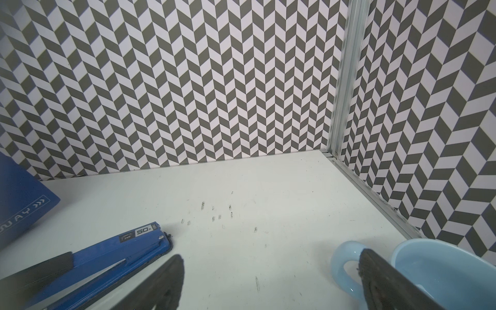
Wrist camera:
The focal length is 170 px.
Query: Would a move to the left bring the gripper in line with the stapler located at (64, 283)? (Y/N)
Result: Y
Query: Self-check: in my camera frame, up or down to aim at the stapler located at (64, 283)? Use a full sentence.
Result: In this camera frame, the fingers aim at the stapler located at (64, 283) once they move down.
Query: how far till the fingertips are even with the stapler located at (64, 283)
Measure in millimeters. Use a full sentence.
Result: Counting only the direction the gripper points, the stapler located at (64, 283) is ahead of the jaw tips by 43 mm.
